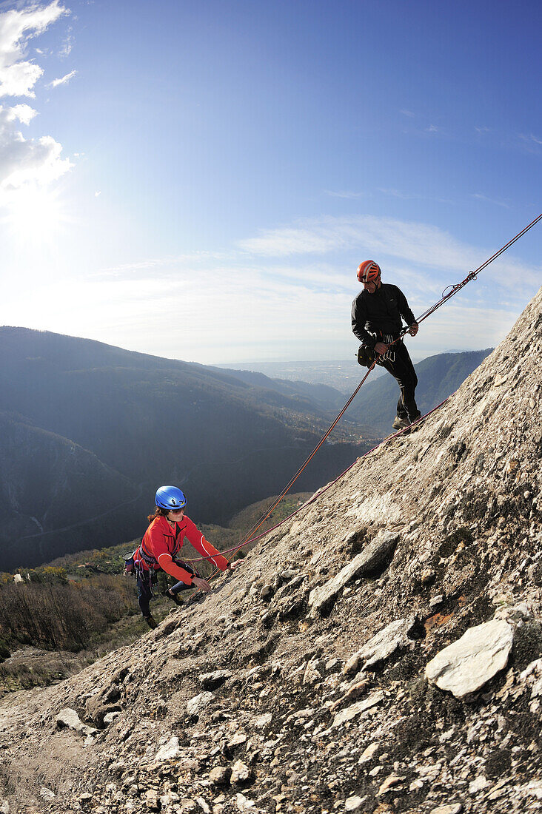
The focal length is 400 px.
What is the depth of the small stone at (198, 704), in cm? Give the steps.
Endpoints: (187, 714), (210, 691)
Real size ≈ 42.4 cm
Size in the image = sqrt((210 - 187)^2 + (714 - 691)^2) = 33 px
Distance from the camera = focal length * real size / size in the image = 400 * 42.4 / 33 = 513.9 cm
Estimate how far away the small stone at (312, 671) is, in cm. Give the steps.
Endpoints: (312, 660), (312, 684)
Real size ≈ 27.8 cm
Size in the image = 684 - 660 = 24 px
Distance from the camera = focal length * real size / size in the image = 400 * 27.8 / 24 = 463.3 cm
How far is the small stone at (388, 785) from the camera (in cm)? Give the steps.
Endpoints: (375, 796), (405, 776)
Real size ≈ 28.2 cm
Size in the image = sqrt((405 - 375)^2 + (796 - 776)^2) = 36 px
Distance from the camera = focal length * real size / size in the image = 400 * 28.2 / 36 = 313.3 cm
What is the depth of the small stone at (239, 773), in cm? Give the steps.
Endpoints: (240, 760), (240, 784)
Real size ≈ 24.7 cm
Size in the image = 784 - 760 = 24 px
Distance from the camera = focal length * real size / size in the image = 400 * 24.7 / 24 = 411.7 cm
